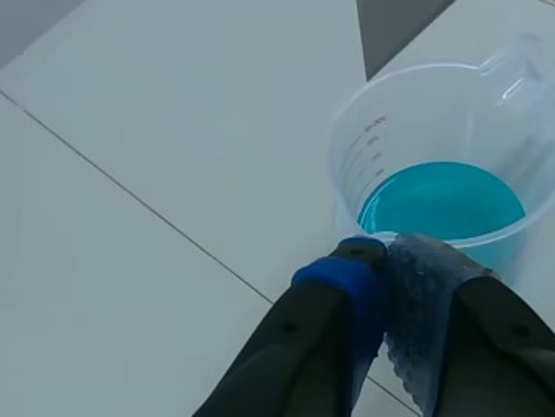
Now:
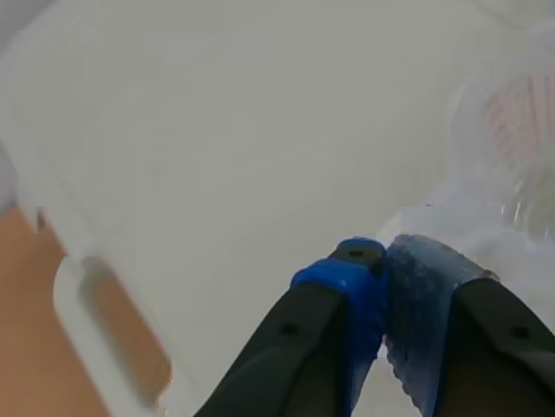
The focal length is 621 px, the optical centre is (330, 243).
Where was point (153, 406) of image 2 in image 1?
out of view
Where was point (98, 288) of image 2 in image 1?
out of view
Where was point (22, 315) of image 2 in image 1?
out of view
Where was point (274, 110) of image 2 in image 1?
out of view
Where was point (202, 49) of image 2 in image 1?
out of view
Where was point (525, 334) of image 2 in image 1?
on the gripper
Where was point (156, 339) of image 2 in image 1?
out of view
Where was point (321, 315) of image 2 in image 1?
on the gripper
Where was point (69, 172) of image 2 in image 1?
out of view
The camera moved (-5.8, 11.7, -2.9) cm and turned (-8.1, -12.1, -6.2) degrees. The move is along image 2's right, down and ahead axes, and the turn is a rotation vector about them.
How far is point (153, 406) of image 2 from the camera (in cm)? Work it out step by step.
In image 1: out of view, so can't triangulate
Depth by eye ≈ 31.7 cm
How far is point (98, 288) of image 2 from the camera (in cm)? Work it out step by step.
In image 1: out of view, so can't triangulate
Depth by eye ≈ 35.9 cm
